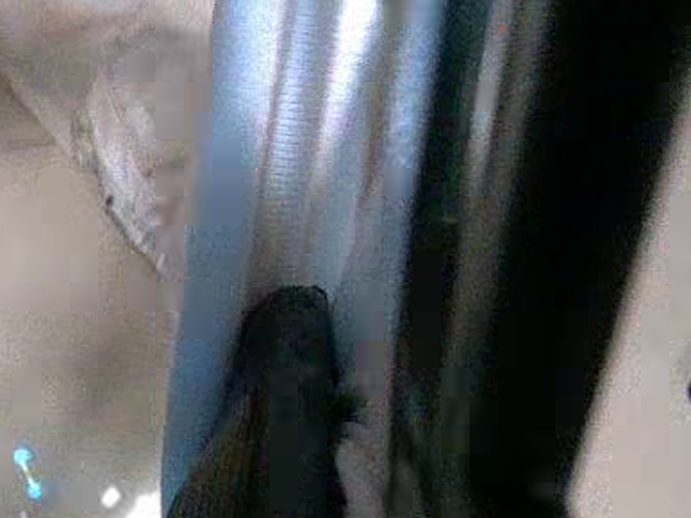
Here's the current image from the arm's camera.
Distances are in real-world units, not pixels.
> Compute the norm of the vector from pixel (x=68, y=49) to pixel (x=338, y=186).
Just about 73.0 centimeters.
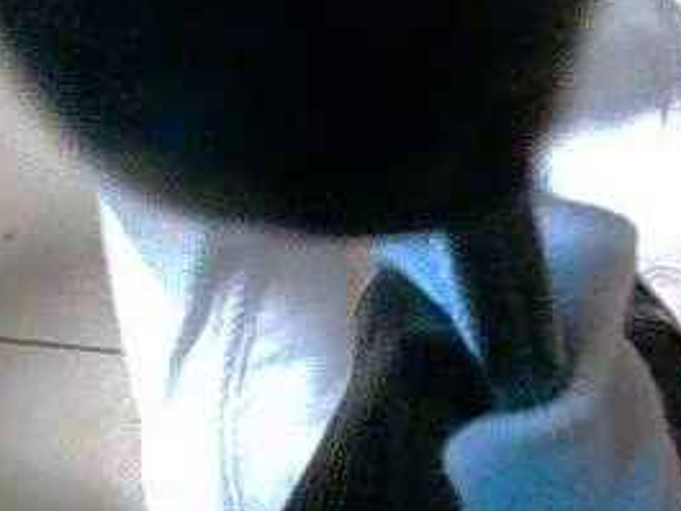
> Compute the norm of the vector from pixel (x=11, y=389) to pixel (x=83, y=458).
Just about 9.4 centimeters.
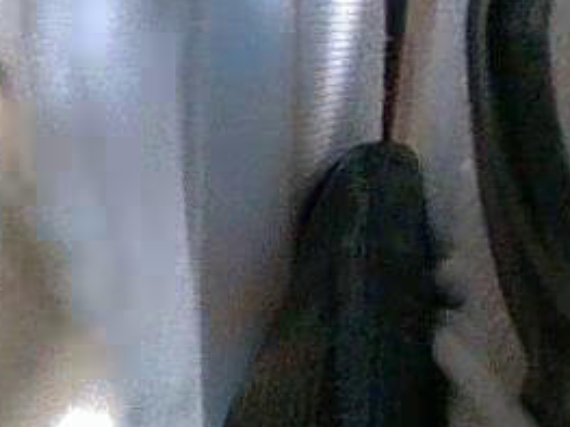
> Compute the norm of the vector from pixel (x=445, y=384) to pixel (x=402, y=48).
Just about 3.5 centimeters.
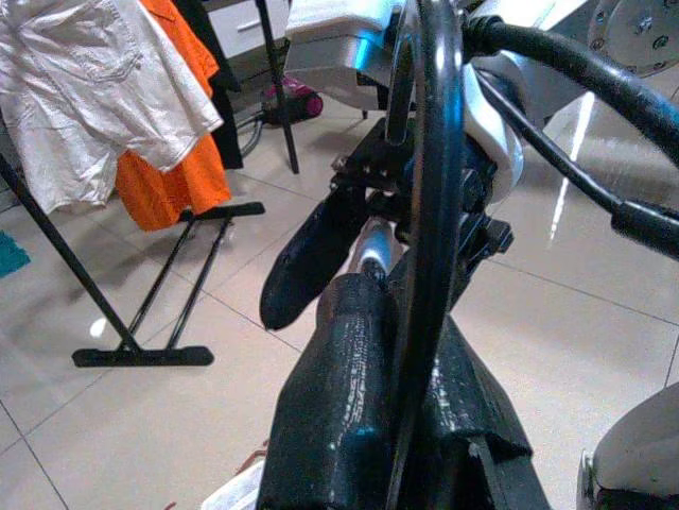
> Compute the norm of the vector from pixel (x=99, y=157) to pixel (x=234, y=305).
Just about 50.1 centimeters.
